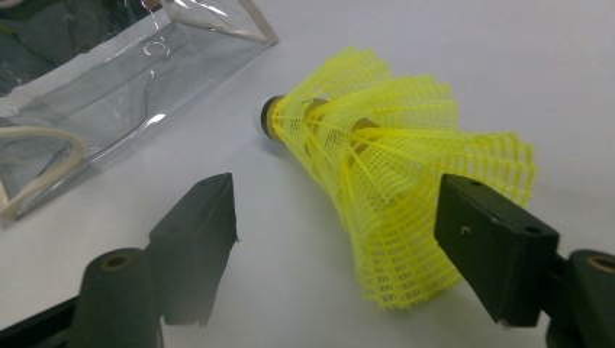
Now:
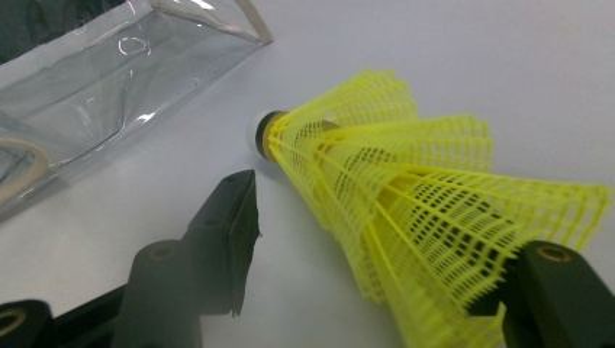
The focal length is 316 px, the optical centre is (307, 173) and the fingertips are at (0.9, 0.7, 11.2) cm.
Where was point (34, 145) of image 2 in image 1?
[74, 136]
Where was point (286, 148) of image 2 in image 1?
[285, 121]
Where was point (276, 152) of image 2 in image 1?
[277, 128]
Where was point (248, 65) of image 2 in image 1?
[257, 64]
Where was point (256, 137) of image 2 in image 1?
[260, 119]
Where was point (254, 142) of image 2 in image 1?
[260, 124]
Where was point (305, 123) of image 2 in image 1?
[300, 101]
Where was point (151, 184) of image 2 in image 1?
[170, 168]
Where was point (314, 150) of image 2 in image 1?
[307, 120]
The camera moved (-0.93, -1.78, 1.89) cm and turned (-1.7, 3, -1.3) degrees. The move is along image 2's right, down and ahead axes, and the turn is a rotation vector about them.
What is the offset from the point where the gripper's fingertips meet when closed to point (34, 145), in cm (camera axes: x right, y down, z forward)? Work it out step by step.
Same point in image 1: (74, 136)
Lens distortion: small
Corrected for the turn = (74, 136) rotated by (1.7, -3, 1.3) degrees = (47, 119)
Disparity in y = 119 - 145 = -26 px
Pixels from centre = 119 - 173 = -54 px
Depth = (focal length · move down - pixels from centre · move ahead) / disparity = (316 · (-1.78) - (-54) · 1.89) / (-26) = (-562.48 - (-102.06)) / (-26) = -460.42 / (-26) = 17.7 cm
Right of the camera ≈ -15.5 cm
Down from the camera ≈ -1.6 cm
From the fingertips = (right, down, depth) - fingertips = (-15.5, -1.6, 17.7) - (0.9, 0.7, 11.2) = (-16.4, -2.3, 6.5) cm
Between the fingers? no
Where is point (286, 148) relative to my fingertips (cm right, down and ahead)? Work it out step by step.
Same point in image 1: (285, 121)
Lens distortion: small
Corrected for the turn = (285, 121) rotated by (1.7, -3, 1.3) degrees = (269, 110)
Disparity in y = 110 - 148 = -38 px
Pixels from centre = 110 - 173 = -63 px
Depth = (focal length · move down - pixels from centre · move ahead) / disparity = (316 · (-1.78) - (-63) · 1.89) / (-38) = (-562.48 - (-119.07)) / (-38) = -443.41 / (-38) = 11.7 cm
Right of the camera = (x - centre x) · depth / focal length = (286 - 307) · 11.7 / 316 = -0.8 cm
Down from the camera = (y - centre y) · depth / focal length = (148 - 173) · 11.7 / 316 = -0.9 cm
From the fingertips = (right, down, depth) - fingertips = (-0.8, -0.9, 11.7) - (0.9, 0.7, 11.2) = (-1.7, -1.6, 0.5) cm
Between the fingers? maybe
